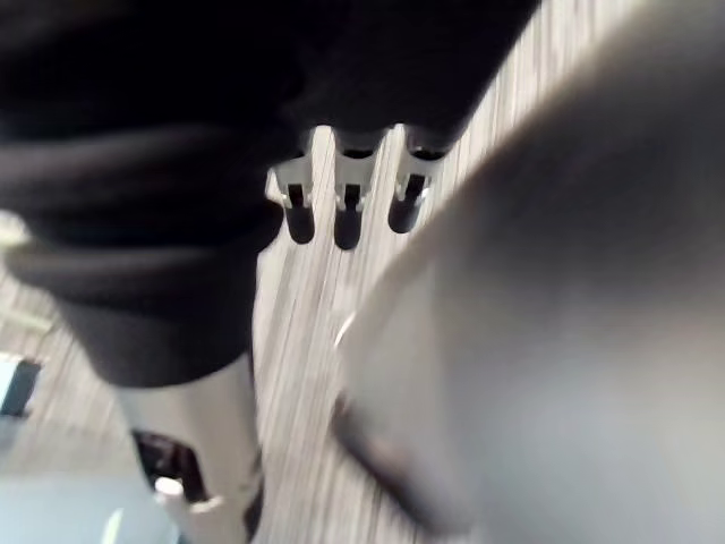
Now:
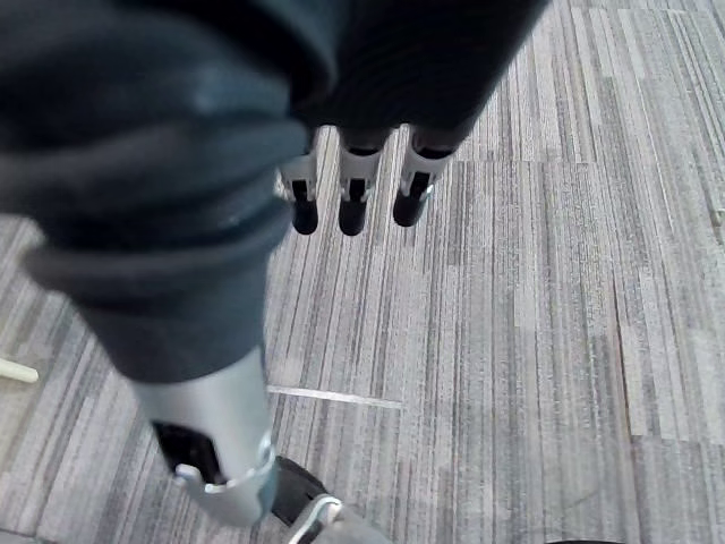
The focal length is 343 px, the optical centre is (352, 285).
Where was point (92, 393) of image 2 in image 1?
hidden
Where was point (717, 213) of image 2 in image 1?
out of view
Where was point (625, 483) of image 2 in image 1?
out of view
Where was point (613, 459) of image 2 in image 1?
out of view
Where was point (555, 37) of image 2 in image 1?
out of view
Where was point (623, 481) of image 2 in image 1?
out of view
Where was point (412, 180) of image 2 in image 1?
on the gripper
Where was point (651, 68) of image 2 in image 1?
out of view
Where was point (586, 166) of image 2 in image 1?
out of view
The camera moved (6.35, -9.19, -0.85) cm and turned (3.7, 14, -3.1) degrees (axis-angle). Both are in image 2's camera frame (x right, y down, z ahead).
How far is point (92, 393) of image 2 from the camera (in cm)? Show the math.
In image 1: hidden, so can't triangulate
Depth by eye ≈ 57.8 cm
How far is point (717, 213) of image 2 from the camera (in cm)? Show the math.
In image 1: out of view, so can't triangulate
Depth by eye ≈ 56.6 cm
